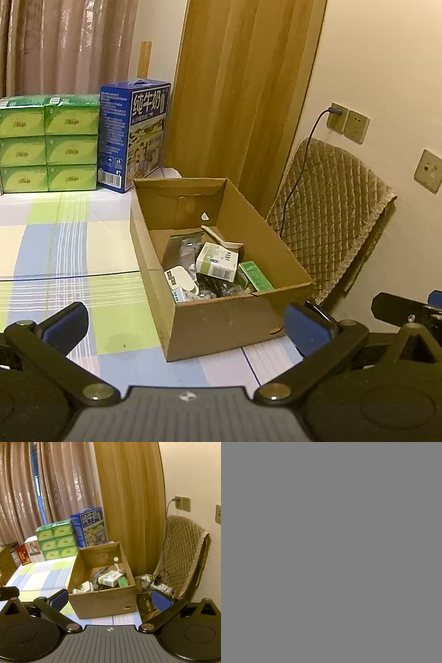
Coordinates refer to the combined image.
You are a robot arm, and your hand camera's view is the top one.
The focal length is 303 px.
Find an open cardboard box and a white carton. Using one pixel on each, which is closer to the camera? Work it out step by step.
Open cardboard box: at (217, 323), depth ≈ 38.5 cm
White carton: at (217, 262), depth ≈ 52.6 cm
Depths: 38.5 < 52.6
Closer to the camera: open cardboard box
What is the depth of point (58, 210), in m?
0.69
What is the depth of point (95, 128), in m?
0.67
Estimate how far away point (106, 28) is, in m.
1.28
